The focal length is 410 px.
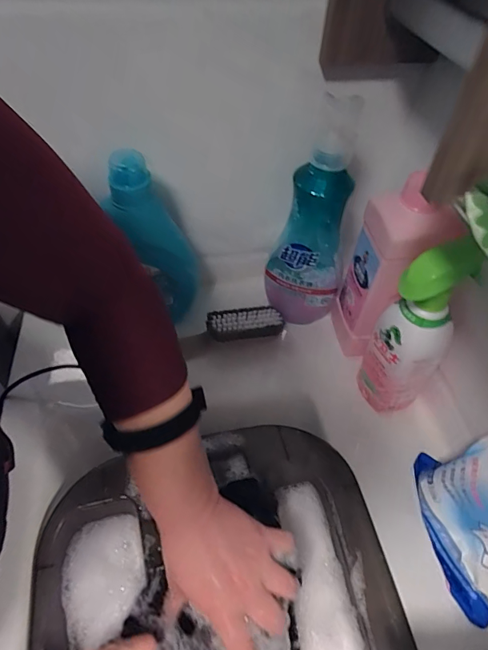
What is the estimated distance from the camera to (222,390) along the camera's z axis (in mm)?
522

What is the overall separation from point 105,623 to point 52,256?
1.154 ft

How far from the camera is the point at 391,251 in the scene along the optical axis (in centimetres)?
40.9

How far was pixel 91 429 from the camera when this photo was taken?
48.8cm

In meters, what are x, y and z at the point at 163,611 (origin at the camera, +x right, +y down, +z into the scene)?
(-0.075, 0.266, 0.380)

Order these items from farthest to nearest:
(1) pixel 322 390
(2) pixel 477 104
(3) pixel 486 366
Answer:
(1) pixel 322 390 > (3) pixel 486 366 > (2) pixel 477 104

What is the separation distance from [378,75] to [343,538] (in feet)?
1.617

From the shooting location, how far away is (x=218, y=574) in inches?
13.62

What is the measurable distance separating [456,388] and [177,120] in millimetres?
509

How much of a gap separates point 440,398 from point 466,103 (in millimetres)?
327

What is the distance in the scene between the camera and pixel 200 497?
1.171 feet

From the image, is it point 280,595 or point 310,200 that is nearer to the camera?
point 280,595

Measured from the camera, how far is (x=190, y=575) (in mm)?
350

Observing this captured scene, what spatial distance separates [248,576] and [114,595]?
152 millimetres

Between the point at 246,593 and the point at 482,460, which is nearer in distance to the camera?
the point at 246,593

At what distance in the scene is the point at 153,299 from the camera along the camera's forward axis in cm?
32.7

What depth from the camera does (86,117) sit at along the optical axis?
1.614ft

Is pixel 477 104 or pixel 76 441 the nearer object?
pixel 477 104

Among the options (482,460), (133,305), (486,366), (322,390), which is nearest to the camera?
(133,305)

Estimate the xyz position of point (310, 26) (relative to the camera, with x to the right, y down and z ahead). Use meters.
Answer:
(0.061, -0.275, 0.377)

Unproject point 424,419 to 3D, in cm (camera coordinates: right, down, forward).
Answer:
(21.0, 11.0, 47.5)

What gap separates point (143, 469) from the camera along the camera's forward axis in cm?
33.5

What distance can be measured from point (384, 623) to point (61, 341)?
19.16 inches
